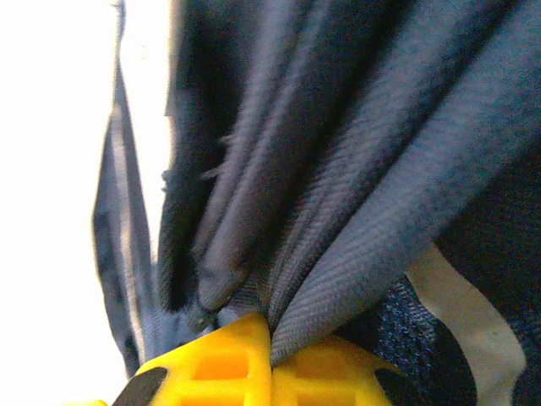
Pixel (x=314, y=338) and pixel (x=6, y=126): distance (centimetres)? Tell me briefly.
=> About 61.2 centimeters.
Please verify whether the lens is less than 9 centimeters from pixel (x=325, y=391).
=> Yep
Answer this for the image: pixel (x=323, y=386) closer to the camera than pixel (x=6, y=126)?
=> Yep
how far is pixel (x=313, y=338) from pixel (x=325, y=391) in real life
(Unit: centimetres) Answer in a sentence.
=> I get 1.3 centimeters.
Along the viewing direction, how far away is pixel (x=313, y=338) (centimetres)? Tell me briefly.
=> Roughly 7.0 centimeters.
